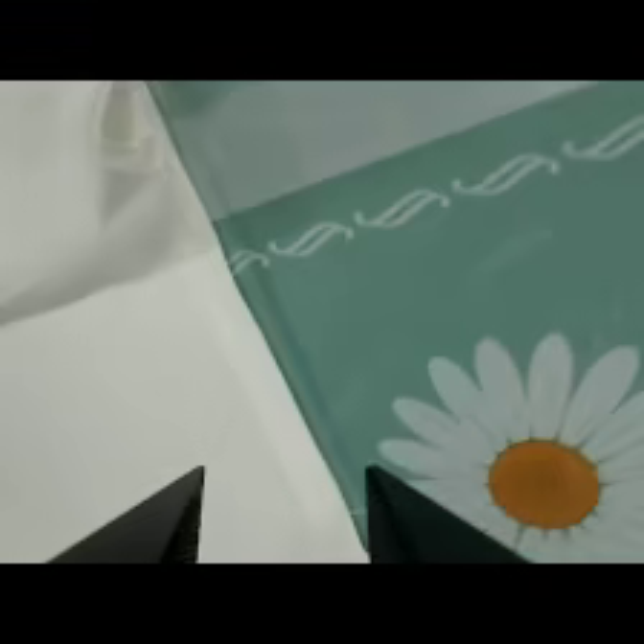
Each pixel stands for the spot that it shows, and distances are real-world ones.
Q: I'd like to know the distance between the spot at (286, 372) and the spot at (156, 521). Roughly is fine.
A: I'd say 0.13 m.
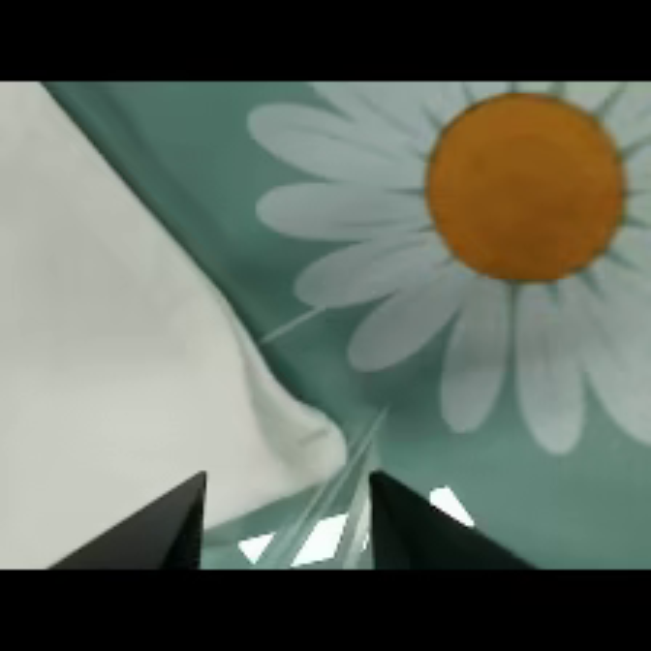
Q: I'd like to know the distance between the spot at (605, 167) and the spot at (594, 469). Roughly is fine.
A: I'd say 0.08 m.
